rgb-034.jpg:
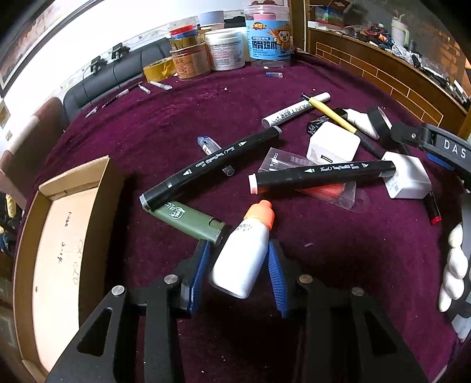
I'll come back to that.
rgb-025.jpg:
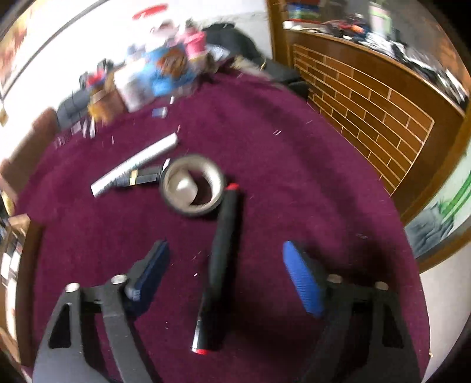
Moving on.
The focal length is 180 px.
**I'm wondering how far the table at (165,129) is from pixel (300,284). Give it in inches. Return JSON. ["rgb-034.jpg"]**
{"value_in": 9.5}

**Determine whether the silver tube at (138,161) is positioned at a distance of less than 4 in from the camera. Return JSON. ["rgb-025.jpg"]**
{"value": false}

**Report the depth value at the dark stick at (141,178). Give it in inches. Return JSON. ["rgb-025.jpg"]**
{"value_in": 7.5}

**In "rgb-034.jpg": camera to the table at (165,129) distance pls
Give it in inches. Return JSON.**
{"value_in": 8.9}

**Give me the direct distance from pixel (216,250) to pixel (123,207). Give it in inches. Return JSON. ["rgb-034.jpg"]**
{"value_in": 4.4}

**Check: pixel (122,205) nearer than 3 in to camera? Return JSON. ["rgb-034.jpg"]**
{"value": false}

